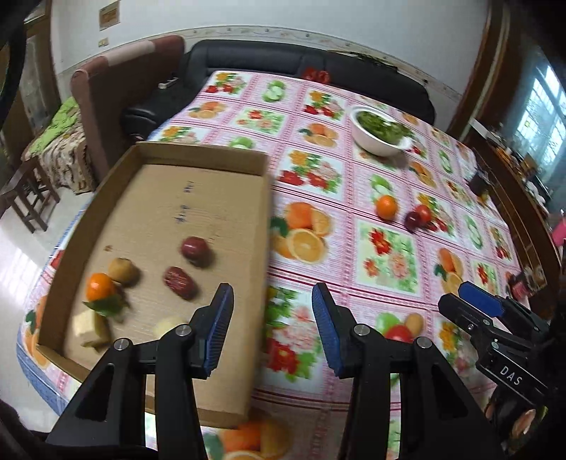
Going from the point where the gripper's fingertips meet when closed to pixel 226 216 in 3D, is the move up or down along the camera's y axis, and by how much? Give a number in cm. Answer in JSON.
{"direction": "up", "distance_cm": 5.3}

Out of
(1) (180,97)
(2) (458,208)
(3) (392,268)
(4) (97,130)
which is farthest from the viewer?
(1) (180,97)

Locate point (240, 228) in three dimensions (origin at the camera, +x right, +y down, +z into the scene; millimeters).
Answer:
(-36, -4, 241)

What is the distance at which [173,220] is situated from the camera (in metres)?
0.233

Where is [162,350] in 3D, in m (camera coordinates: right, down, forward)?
(-0.041, 0.044, 0.065)

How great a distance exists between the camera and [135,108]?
0.933 m

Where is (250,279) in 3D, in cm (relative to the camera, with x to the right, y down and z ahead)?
(-2.1, 4.5, 20.7)

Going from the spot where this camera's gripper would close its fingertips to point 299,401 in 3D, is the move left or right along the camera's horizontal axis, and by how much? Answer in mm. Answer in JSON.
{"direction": "right", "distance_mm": 24}

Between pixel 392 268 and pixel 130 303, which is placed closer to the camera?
pixel 130 303

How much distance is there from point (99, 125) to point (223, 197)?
1193mm

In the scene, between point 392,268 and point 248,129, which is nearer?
point 392,268

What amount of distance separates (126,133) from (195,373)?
1484 mm

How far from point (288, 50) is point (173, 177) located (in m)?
1.394

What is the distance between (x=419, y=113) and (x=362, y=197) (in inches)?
57.19

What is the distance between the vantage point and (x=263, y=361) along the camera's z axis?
0.545 ft

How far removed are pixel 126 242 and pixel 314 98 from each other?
19.09 inches

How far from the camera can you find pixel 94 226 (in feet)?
0.643

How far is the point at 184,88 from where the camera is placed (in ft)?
3.829

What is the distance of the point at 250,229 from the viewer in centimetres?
24.3

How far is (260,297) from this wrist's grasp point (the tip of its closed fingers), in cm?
4.0

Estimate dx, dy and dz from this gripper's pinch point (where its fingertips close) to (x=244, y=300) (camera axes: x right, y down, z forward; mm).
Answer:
(-25, 29, 63)

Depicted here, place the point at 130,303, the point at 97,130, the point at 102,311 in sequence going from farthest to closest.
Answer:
1. the point at 97,130
2. the point at 130,303
3. the point at 102,311

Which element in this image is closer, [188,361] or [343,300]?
[188,361]

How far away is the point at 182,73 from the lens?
3.876 ft

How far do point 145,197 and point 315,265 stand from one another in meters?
0.227

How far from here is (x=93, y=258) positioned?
0.185m

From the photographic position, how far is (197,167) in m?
0.294
